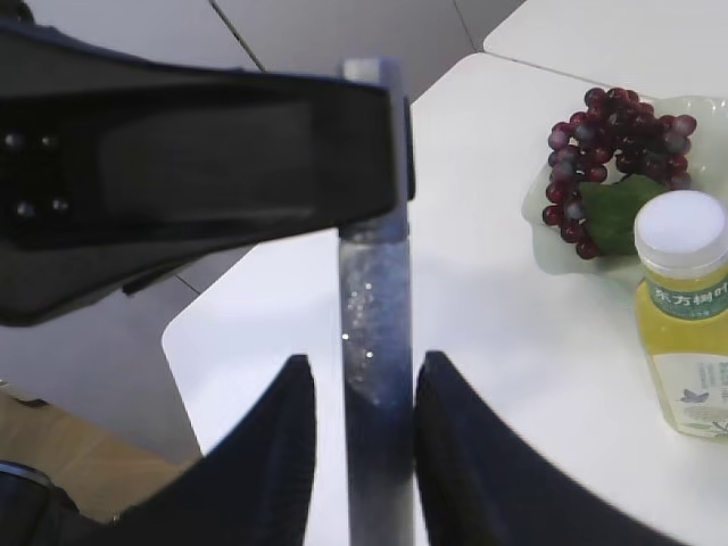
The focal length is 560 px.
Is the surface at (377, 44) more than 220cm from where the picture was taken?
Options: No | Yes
No
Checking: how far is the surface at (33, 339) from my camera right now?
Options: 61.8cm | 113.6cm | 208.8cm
113.6cm
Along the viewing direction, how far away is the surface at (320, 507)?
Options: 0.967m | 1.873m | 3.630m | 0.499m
0.499m
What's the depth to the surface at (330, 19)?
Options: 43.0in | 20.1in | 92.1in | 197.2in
43.0in
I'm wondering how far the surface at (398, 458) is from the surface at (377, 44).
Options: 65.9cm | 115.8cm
115.8cm
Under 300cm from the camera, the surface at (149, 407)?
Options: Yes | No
Yes
